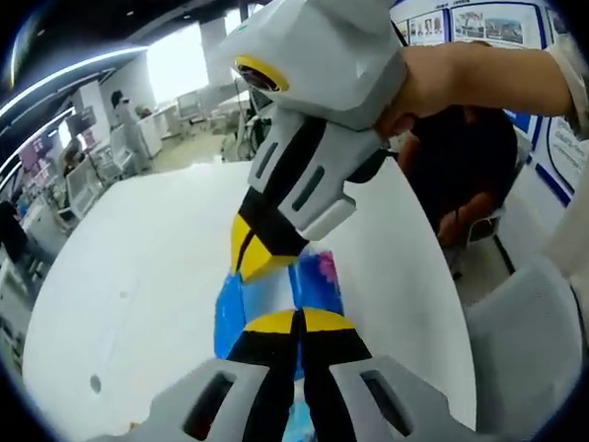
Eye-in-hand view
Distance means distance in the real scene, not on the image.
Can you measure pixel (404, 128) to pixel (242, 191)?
roughly 43.5 cm

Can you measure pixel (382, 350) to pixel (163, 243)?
roughly 45.0 cm

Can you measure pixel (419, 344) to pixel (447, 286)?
roughly 11.0 cm

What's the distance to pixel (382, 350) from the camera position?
That's 21.0 cm.

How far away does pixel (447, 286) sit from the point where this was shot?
Close to 25.3 cm.

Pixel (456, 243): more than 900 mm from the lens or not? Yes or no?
no

